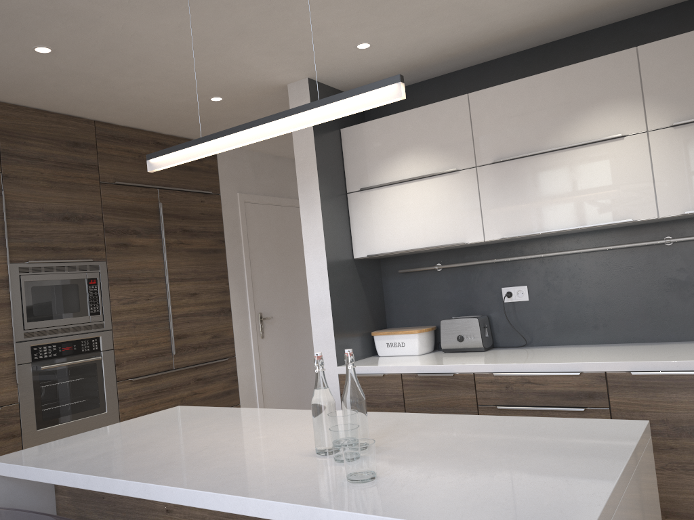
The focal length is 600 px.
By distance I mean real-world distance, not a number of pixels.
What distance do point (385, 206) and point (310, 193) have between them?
439 millimetres

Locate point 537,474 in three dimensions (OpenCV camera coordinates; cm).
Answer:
(40, 45, 126)

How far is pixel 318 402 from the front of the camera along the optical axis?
158cm

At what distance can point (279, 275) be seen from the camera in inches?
202

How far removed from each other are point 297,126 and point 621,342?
2.24 meters

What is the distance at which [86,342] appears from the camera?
3.58 m

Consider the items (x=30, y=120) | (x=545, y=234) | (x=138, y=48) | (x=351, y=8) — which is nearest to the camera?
(x=351, y=8)

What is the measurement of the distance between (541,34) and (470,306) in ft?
5.06

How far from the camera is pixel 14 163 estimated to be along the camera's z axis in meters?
3.33

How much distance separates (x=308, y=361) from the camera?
5320 mm

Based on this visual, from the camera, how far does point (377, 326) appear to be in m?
3.77

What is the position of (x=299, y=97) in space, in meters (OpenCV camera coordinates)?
(-0.28, -0.94, 3.47)

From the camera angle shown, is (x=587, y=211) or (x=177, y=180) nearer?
(x=587, y=211)

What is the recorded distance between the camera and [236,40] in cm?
284

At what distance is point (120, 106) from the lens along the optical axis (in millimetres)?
3596

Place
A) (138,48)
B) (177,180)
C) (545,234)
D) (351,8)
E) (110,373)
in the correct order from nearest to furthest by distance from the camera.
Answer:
(351,8) < (138,48) < (545,234) < (110,373) < (177,180)

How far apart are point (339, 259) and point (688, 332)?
1.84m

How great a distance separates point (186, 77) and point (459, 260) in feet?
6.09

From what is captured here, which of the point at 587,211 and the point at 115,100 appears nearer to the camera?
the point at 587,211

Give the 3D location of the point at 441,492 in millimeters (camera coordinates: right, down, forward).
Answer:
(191, 471, 1216)

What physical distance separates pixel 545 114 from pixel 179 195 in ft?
8.41

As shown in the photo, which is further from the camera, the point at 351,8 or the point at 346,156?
the point at 346,156

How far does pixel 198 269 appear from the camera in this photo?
4.37 meters
